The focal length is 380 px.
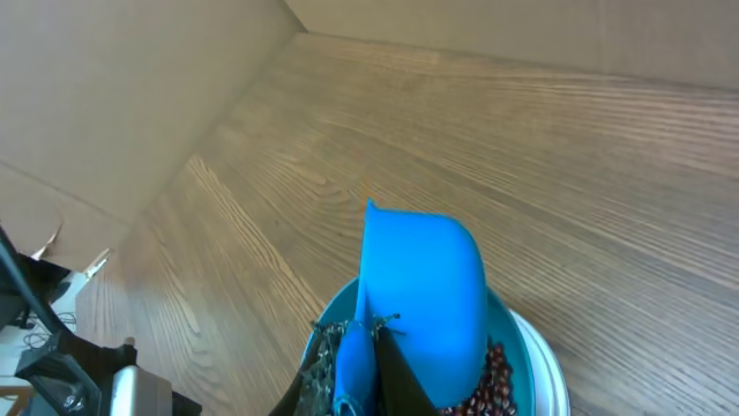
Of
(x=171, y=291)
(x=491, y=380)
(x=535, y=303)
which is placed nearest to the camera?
(x=491, y=380)

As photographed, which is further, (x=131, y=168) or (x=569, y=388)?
(x=131, y=168)

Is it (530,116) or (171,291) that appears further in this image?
(171,291)

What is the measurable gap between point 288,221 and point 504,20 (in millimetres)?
380

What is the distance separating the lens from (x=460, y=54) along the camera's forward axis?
52.6 cm

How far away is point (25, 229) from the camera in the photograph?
0.76 meters

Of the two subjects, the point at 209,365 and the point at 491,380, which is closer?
the point at 491,380

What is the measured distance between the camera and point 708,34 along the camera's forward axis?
289 mm

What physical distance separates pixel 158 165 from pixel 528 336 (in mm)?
864

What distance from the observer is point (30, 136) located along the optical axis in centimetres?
70.5

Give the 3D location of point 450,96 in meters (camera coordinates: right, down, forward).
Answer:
(0.111, -0.145, 0.494)

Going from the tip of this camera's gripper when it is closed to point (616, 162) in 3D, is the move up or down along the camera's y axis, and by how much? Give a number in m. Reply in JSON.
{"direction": "up", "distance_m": 0.074}

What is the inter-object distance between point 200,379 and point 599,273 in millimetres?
480

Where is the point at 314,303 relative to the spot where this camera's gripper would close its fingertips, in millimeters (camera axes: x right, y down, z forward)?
(-61, 80, 350)

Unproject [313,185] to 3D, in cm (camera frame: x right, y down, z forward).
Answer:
(-7.9, -3.1, 56.2)

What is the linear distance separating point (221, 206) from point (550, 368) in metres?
0.59

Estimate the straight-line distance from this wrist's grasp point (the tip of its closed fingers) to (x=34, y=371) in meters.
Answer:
0.15

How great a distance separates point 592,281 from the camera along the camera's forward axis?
0.30 meters

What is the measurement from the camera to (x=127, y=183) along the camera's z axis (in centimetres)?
83.8

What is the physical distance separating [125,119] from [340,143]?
0.52 metres

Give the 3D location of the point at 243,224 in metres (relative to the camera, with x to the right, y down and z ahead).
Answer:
(-0.203, 0.030, 0.615)

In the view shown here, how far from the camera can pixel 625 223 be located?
0.30 metres

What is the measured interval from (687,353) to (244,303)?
46.8 centimetres

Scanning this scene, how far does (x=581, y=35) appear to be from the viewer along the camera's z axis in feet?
1.20

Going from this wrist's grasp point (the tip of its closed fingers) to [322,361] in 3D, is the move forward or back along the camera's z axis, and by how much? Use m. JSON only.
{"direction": "back", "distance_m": 0.024}

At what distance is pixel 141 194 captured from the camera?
2.841ft

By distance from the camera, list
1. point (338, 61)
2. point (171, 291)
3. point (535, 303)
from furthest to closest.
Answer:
point (338, 61), point (171, 291), point (535, 303)
